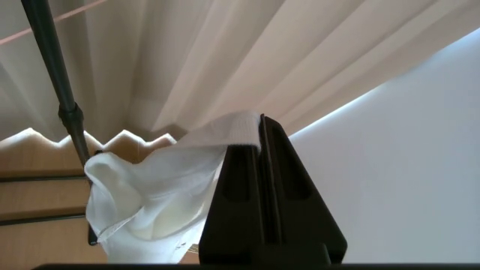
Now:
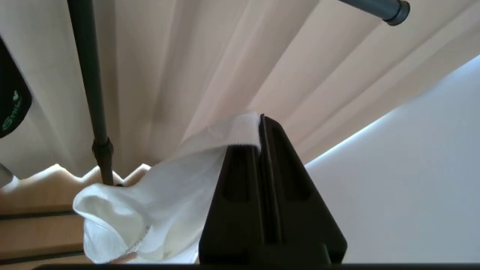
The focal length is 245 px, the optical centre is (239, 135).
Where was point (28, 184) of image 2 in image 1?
[2, 147]
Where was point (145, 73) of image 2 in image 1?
[121, 33]
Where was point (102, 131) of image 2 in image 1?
[68, 97]
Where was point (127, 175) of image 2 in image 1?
[107, 141]
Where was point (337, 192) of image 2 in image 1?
[317, 164]
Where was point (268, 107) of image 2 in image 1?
[254, 77]
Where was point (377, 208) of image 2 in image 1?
[354, 181]
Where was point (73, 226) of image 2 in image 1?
[50, 192]
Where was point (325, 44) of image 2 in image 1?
[316, 12]
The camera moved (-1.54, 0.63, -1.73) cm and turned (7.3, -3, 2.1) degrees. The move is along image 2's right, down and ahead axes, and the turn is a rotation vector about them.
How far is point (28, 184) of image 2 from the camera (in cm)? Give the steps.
In image 1: (2, 147)
Lens distortion: small
Without the rotation = (2, 147) rotated by (-7.3, 3, -2.1) degrees = (23, 186)
Shift in x = 23 − 28 = -5 px, too small to triangulate
Estimated depth ≈ 103.5 cm
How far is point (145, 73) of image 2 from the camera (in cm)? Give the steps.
In image 1: (121, 33)
Lens distortion: small
Without the rotation = (121, 33) rotated by (-7.3, 3, -2.1) degrees = (138, 74)
Shift in x = 138 − 145 = -7 px, too small to triangulate
Estimated depth ≈ 65.6 cm
